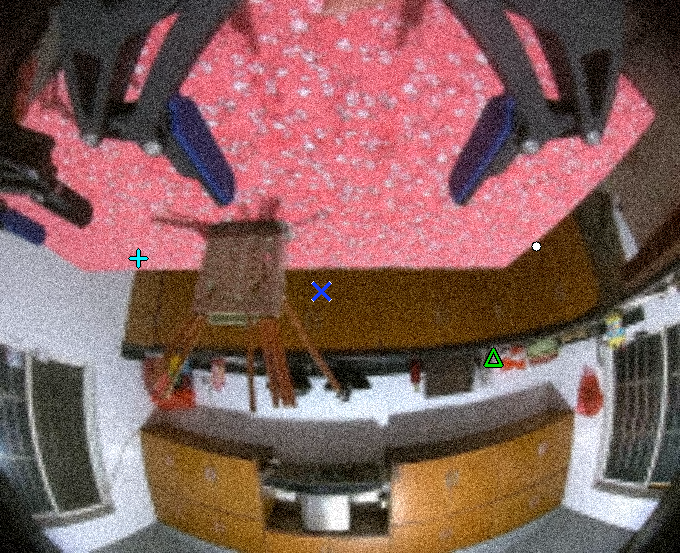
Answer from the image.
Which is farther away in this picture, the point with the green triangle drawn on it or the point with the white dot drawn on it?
The point with the green triangle drawn on it

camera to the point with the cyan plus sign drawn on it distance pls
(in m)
0.48 m

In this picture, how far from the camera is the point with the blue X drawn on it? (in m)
1.58 m

